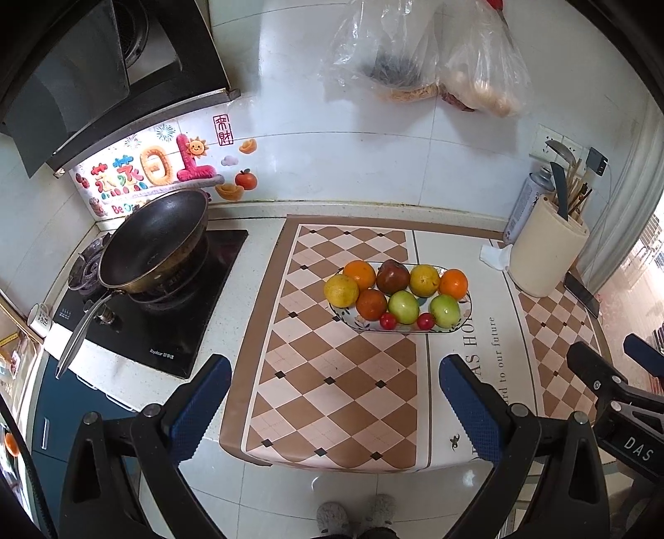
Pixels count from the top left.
Prompt: Point x=323, y=447 — depth in centimetres? Format: JSON
Response: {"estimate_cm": 32.4}

Prompt: please estimate depth for point x=262, y=491
I need it in centimetres. Format: JSON
Response: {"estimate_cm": 81.0}

Prompt: Tell which is farther away: point x=181, y=99 or point x=258, y=112. Format: JSON
Response: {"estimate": "point x=258, y=112"}

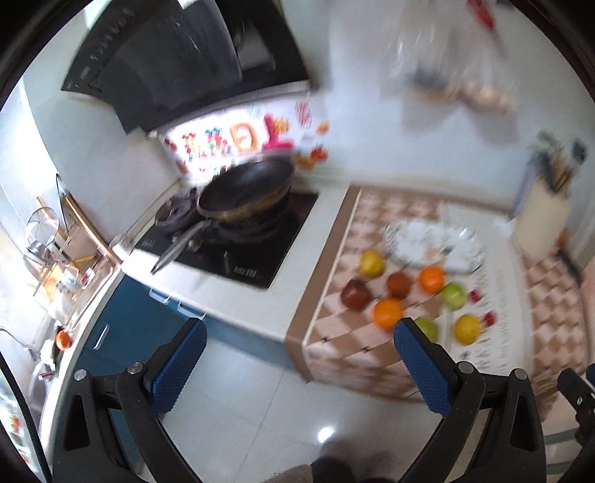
Prompt: Point x=141, y=273 — depth in centimetres? Format: JSON
Response: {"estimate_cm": 68.8}

Prompt: please estimate depth for point x=420, y=268
I need it in centimetres. Format: JSON
Response: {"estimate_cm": 47.7}

Prompt: Tell which is farther away: point x=442, y=315 or point x=263, y=390. Format: JSON
Response: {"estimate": "point x=263, y=390"}

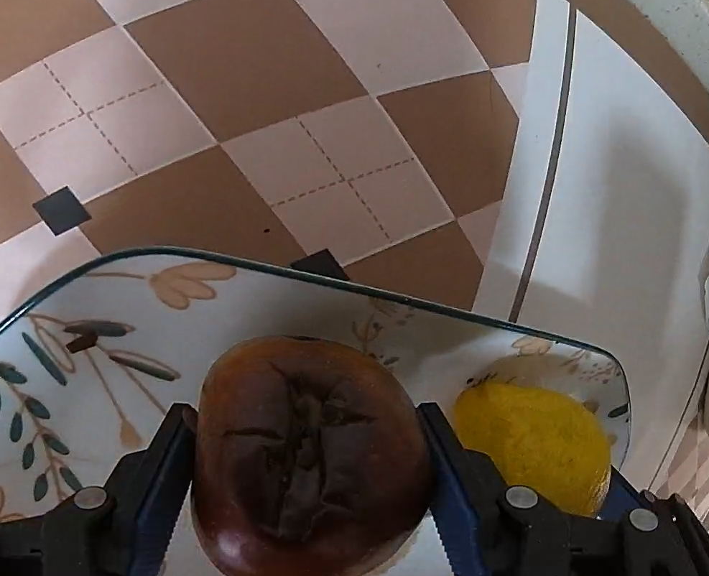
Prompt: Point x=501, y=181 — depth in centimetres? Format: JSON
Response: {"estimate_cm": 15.6}

Prompt: please estimate depth for point x=263, y=299
I need it in centimetres. Format: JSON
Response: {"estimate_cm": 11.1}

Prompt: Tell which is farther away: point x=628, y=286 or point x=363, y=294. Format: JSON
Response: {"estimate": "point x=628, y=286"}

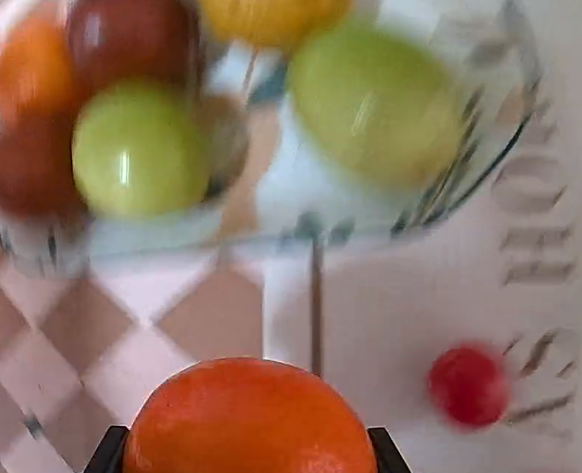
Prompt: Point x=140, y=271 — depth in centimetres? Format: JSON
Response: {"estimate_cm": 20.7}

Prompt: please estimate depth for point x=329, y=40
I need it in centimetres. Format: JSON
Response: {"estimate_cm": 13.9}

Prompt: Tell which is farther away: point x=460, y=327 or point x=345, y=145. Format: JSON
Response: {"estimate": "point x=460, y=327"}

